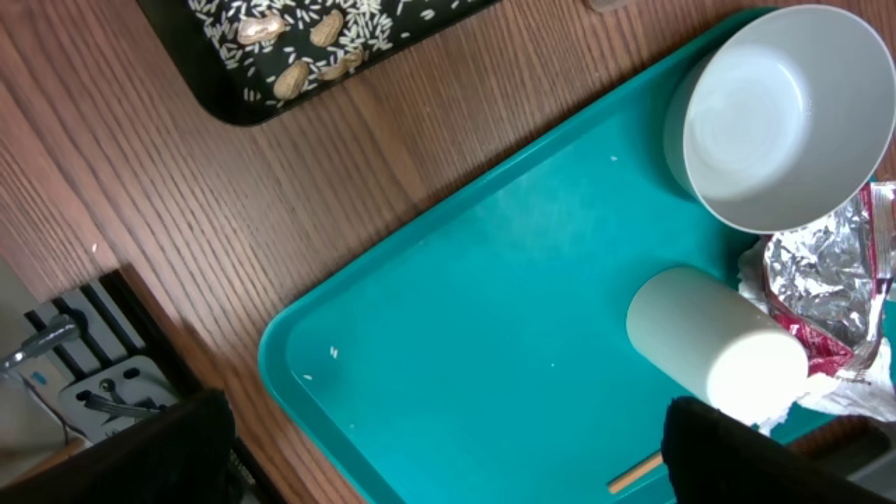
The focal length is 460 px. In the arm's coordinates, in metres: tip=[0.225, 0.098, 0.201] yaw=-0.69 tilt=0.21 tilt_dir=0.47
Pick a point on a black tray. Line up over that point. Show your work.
Black tray: pixel (247, 97)
Going straight down, the gripper lands at: (422, 221)
Gap right in the picture ≈ -0.104 m
Gap up in the picture ≈ 0.075 m
Picture right, in the arm's axes = (cos(yaw), sin(yaw)) = (cos(-0.69), sin(-0.69)) = (0.771, -0.637)
Picture up, in the arm's axes = (-sin(yaw), cos(yaw)) = (0.637, 0.771)
Move = gap right × picture right + gap up × picture up = -0.104 × (0.771, -0.637) + 0.075 × (0.637, 0.771) = (-0.032, 0.124) m
New position = tip + move = (0.225, 0.098) + (-0.032, 0.124) = (0.193, 0.222) m
Distance to move = √((-0.032)² + 0.124²) = 0.128 m
Already lined up (within 0.02 m)? 0.128 ≥ 0.02, so no
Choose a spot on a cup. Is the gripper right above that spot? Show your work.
Cup: pixel (714, 349)
Going straight down, the gripper lands at: (422, 221)
Gap right in the picture ≈ 0.156 m
Gap up in the picture ≈ -0.057 m
Picture right, in the arm's axes = (cos(yaw), sin(yaw)) = (cos(-0.69), sin(-0.69)) = (0.771, -0.637)
Picture up, in the arm's axes = (-sin(yaw), cos(yaw)) = (0.637, 0.771)
Move = gap right × picture right + gap up × picture up = 0.156 × (0.771, -0.637) + (-0.057) × (0.637, 0.771) = (0.084, -0.143) m
New position = tip + move = (0.225, 0.098) + (0.084, -0.143) = (0.309, -0.045) m
Distance to move = √(0.084² + (-0.143)²) = 0.166 m
Lined up (within 0.02 m)? 0.166 ≥ 0.02, so no
